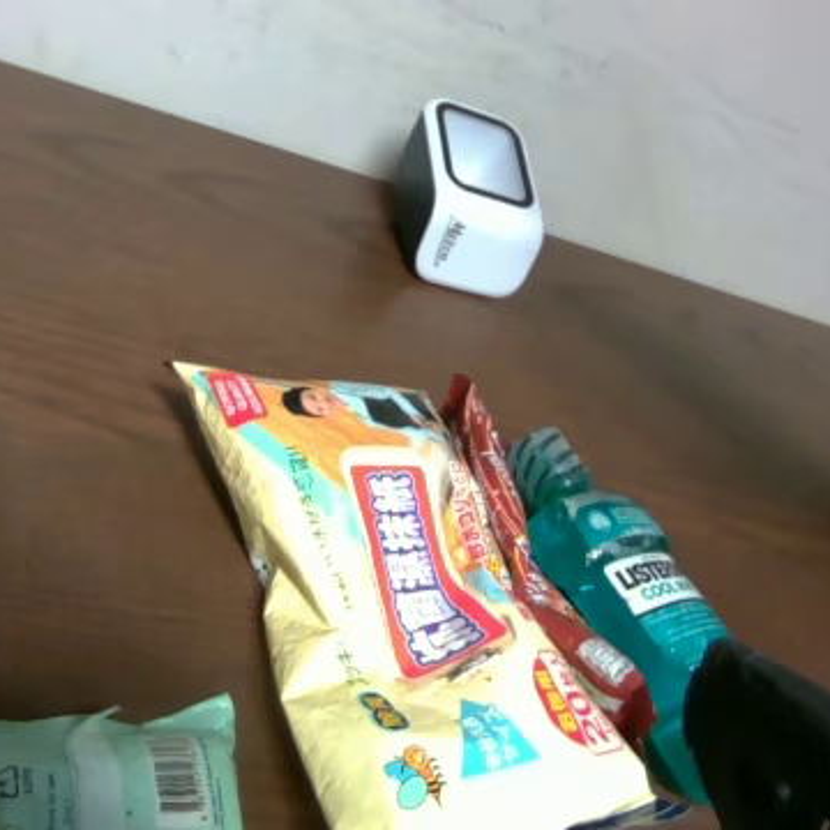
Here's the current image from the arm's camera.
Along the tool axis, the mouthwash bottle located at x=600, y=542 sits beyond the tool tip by 0.197 m.
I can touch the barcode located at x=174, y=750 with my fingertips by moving 0.041 m to the left, 0.103 m down and 0.074 m forward.
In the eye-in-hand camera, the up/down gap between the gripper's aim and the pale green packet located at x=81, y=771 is 0.095 m down.
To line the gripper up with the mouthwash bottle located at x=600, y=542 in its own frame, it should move 0.119 m to the right and 0.120 m down.
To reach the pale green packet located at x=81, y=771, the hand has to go left.
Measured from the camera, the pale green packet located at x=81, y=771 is 0.192 m away.
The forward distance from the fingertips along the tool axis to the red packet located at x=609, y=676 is 0.136 m.
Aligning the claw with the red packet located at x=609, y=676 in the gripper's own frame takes 0.106 m to the right and 0.137 m down.
